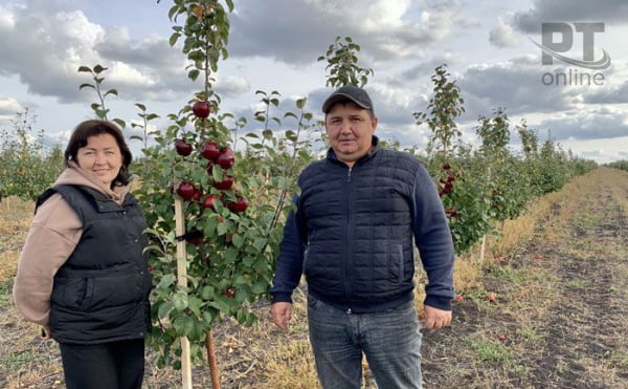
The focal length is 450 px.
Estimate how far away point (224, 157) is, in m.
1.983
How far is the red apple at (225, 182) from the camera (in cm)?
201.4
